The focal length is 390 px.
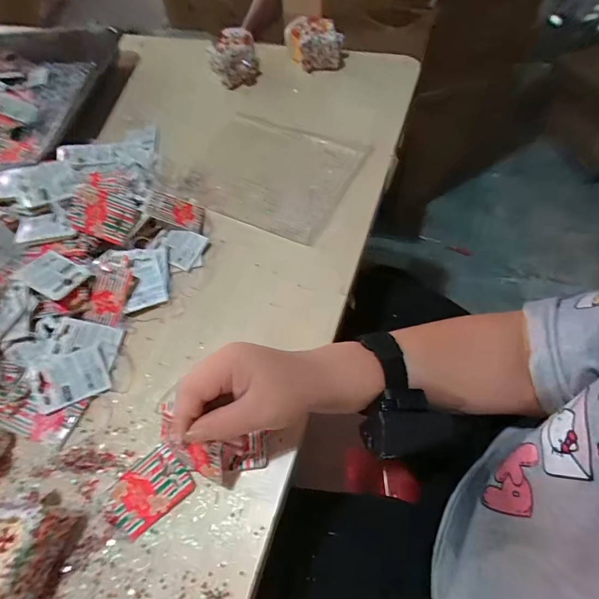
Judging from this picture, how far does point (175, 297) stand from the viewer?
15.86 inches

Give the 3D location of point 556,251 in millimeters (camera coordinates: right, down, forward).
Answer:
(777, -146, 1173)

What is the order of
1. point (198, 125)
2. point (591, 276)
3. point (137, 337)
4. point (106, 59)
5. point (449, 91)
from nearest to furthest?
point (137, 337), point (198, 125), point (106, 59), point (449, 91), point (591, 276)

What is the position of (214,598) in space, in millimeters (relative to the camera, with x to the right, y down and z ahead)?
(-59, 209, 271)

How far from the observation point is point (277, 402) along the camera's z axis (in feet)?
0.893

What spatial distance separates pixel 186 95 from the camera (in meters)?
0.568

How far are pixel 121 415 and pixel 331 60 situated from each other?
0.532m

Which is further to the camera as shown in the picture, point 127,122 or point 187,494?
point 127,122

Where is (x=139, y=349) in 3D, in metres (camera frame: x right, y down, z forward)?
(-0.156, 0.049, 0.378)

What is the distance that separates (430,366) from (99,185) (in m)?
0.394

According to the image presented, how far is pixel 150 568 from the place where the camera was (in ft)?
0.933

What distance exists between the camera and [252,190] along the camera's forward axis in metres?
0.467

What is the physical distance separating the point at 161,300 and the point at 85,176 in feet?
0.585

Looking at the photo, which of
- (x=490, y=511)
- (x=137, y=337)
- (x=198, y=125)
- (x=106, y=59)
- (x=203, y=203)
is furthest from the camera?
(x=106, y=59)

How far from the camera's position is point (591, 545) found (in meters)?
0.216

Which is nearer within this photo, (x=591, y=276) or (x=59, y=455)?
(x=59, y=455)

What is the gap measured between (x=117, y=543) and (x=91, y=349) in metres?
0.165

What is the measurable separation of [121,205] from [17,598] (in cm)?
34.2

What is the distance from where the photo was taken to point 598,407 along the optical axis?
0.235 metres

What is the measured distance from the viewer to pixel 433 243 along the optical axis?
3.951 feet

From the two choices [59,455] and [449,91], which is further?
[449,91]

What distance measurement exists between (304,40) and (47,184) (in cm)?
38.0

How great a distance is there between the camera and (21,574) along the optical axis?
262 millimetres
